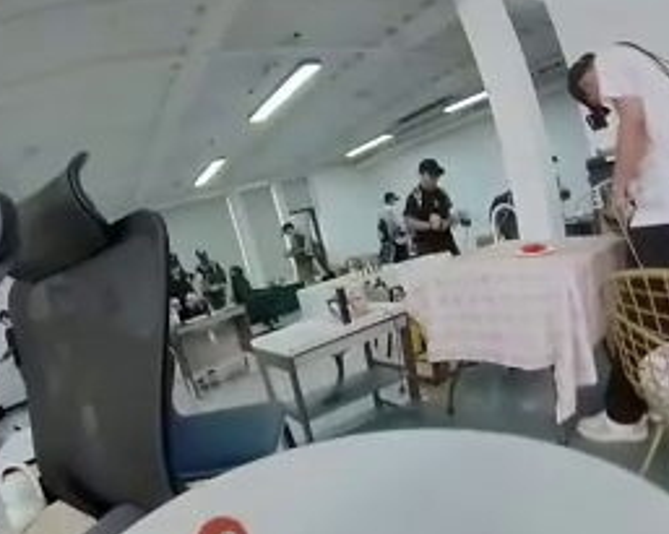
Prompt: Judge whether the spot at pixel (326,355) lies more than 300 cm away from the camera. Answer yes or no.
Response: No

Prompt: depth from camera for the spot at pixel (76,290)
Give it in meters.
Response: 0.605 m

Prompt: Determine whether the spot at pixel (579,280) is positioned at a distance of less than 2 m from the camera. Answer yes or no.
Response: Yes

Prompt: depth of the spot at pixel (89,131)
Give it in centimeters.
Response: 338.2 cm

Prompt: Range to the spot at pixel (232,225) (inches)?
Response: 207.5 in

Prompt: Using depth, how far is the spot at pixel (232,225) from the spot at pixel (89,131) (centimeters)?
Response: 225.3 cm

